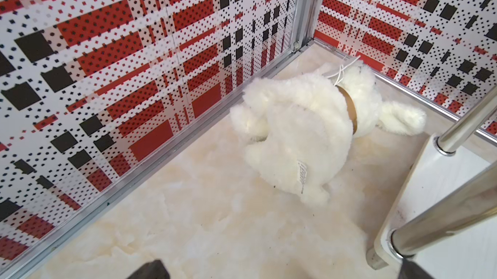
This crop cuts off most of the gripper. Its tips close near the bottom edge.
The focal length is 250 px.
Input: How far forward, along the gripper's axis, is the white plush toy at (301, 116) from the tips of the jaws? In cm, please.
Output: 19
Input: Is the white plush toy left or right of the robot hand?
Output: right
